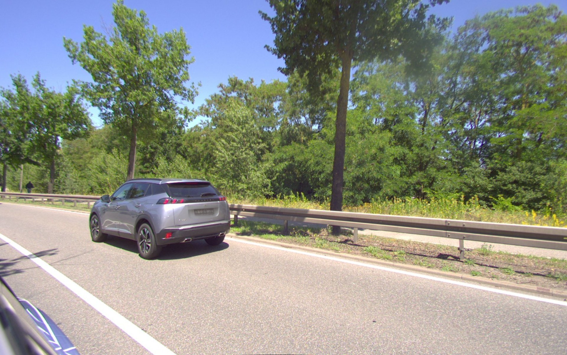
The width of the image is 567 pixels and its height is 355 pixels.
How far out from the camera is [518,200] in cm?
1339

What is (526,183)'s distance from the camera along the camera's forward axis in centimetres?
1390

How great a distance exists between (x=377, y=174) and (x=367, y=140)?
2.86 meters

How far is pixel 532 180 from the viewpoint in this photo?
44.9ft

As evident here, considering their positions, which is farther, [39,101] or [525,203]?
[39,101]

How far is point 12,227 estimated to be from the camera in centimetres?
995

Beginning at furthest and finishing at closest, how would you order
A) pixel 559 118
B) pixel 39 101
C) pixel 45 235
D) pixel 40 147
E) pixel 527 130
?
pixel 40 147
pixel 39 101
pixel 527 130
pixel 559 118
pixel 45 235

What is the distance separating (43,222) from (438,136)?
63.2 ft

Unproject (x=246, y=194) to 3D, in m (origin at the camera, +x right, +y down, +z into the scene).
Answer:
(-0.58, 0.32, 5.29)

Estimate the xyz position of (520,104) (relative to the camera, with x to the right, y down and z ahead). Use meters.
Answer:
(13.98, -4.05, 17.04)

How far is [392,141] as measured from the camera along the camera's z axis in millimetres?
18017

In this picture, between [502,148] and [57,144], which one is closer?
[502,148]

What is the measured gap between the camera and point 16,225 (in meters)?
10.4

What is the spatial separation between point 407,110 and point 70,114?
23532mm

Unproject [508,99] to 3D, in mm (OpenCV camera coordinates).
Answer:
(13756, -4448, 17650)

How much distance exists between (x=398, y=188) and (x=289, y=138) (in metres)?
12.1

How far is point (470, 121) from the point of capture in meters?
23.2

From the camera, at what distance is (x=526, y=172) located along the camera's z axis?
45.5ft

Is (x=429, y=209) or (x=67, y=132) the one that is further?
(x=67, y=132)

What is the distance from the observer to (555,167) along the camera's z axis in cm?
1320

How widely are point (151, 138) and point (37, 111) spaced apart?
30.6 feet

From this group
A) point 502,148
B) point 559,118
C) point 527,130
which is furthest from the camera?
point 502,148

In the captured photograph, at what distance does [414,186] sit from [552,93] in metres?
8.49
